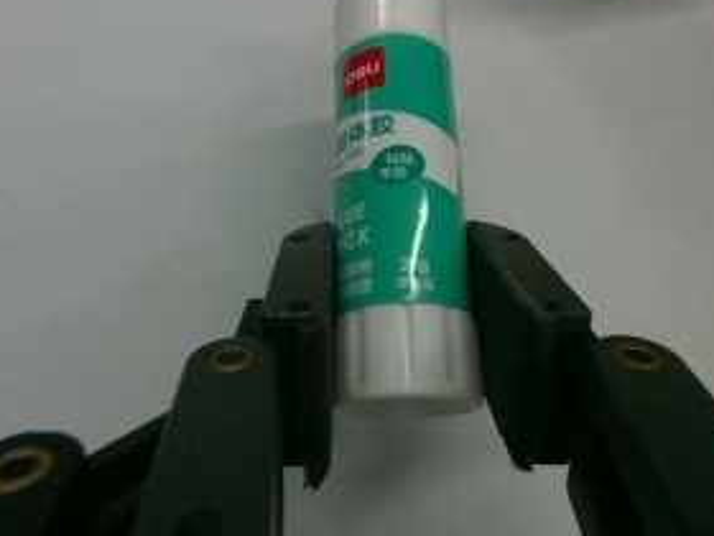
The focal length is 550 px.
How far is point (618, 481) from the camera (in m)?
0.061
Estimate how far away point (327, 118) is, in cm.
15.8
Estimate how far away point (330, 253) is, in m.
0.087
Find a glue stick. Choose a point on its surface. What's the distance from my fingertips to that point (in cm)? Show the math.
Where the fingertips would meet: at (404, 261), depth ≈ 11.2 cm
Glue stick: at (404, 325), depth ≈ 7.6 cm
Ahead = object depth - fingertip depth = 7.6 - 11.2 = -3.6 cm
Right of the fingertips ≈ -0.3 cm
Down from the fingertips ≈ 0.7 cm
Straight-line distance = sqrt(ahead^2 + right^2 + down^2) = sqrt((-3.6)^2 + (-0.3)^2 + 0.7^2) = 3.7 cm
